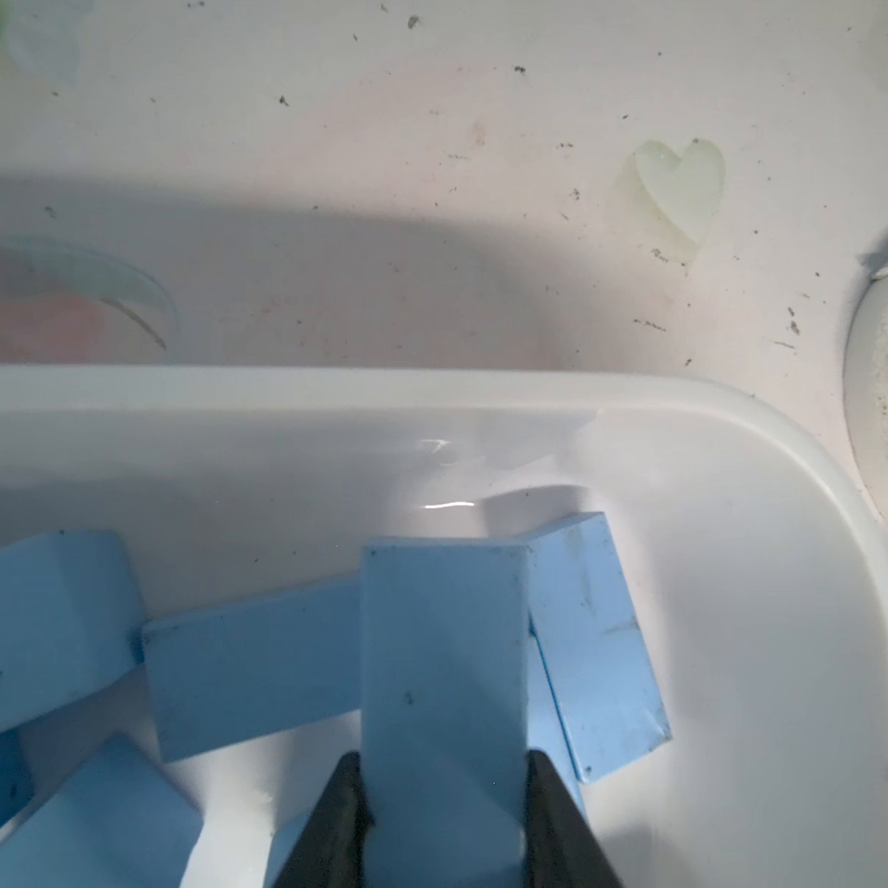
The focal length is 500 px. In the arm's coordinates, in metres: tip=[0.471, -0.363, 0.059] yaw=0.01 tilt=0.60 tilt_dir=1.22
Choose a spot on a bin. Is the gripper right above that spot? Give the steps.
Bin: at (840, 508)
Spot straight below the gripper: (444, 757)
Offset right in the picture ≈ 0.069 m
Offset up in the picture ≈ 0.044 m
Picture right, in the arm's axes = (cos(yaw), sin(yaw)) = (cos(0.01), sin(0.01)) = (1.000, 0.010)
Picture up, in the arm's axes = (-sin(yaw), cos(yaw)) = (-0.010, 1.000)
Move = offset right * picture right + offset up * picture up = 0.069 * (1.000, 0.010) + 0.044 * (-0.010, 1.000) = (0.069, 0.045) m
New position = tip + move = (0.471, -0.363) + (0.069, 0.045) = (0.540, -0.318) m
Length of the move = sqrt(0.069^2 + 0.045^2) = 0.082 m
Lined up (within 0.02 m)? 0.082 >= 0.02, so no
